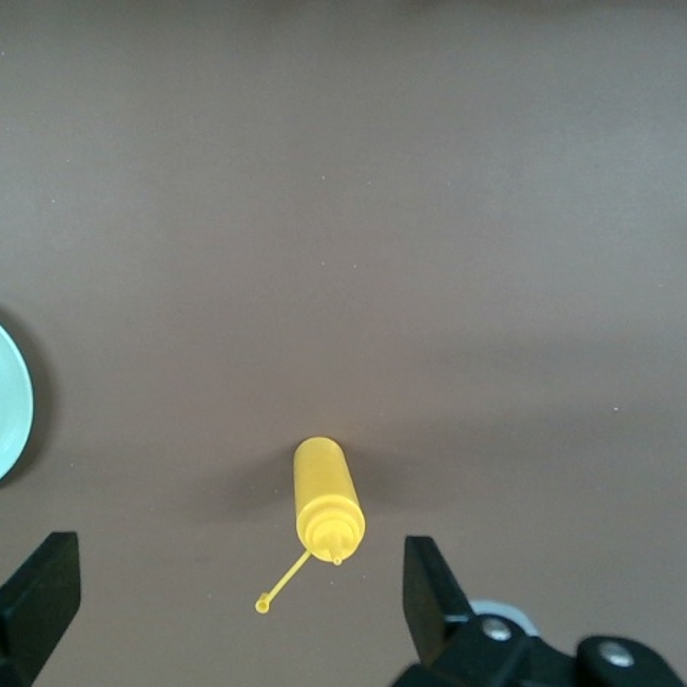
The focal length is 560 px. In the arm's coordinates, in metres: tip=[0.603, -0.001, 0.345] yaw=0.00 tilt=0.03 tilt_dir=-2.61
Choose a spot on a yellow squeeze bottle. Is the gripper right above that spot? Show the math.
Yellow squeeze bottle: pixel (328, 514)
Where the gripper would land: (275, 362)
Error right in the image ≈ 0.039 m
Error up in the image ≈ -0.084 m
Image right, in the arm's axes = (cos(yaw), sin(yaw)) = (cos(0.00), sin(0.00)) = (1.000, 0.000)
Image up, in the arm's axes = (-sin(yaw), cos(yaw)) = (0.000, 1.000)
Move = error right × image right + error up × image up = 0.039 × (1.000, 0.000) + (-0.084) × (0.000, 1.000) = (0.039, -0.084) m
New position = tip + move = (0.603, -0.001) + (0.039, -0.084) = (0.642, -0.085) m
Distance to move = √(0.039² + (-0.084)²) = 0.093 m
Lined up (within 0.02 m)? 0.093 ≥ 0.02, so no
